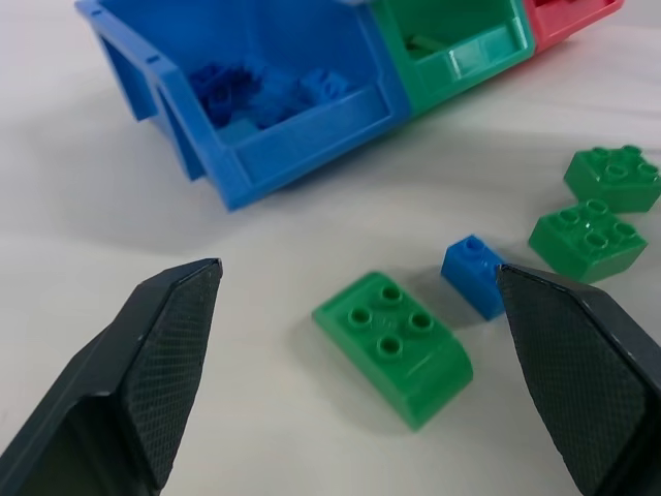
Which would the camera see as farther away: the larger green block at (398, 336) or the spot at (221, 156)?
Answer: spot at (221, 156)
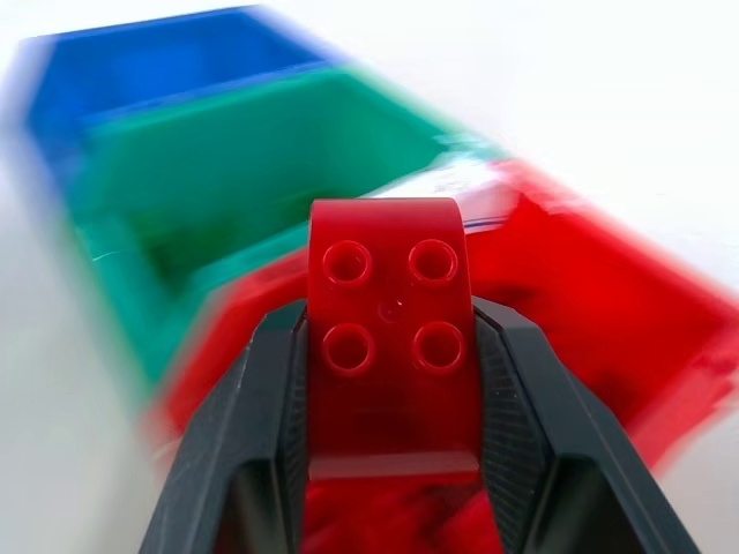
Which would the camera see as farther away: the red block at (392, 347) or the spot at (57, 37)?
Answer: spot at (57, 37)
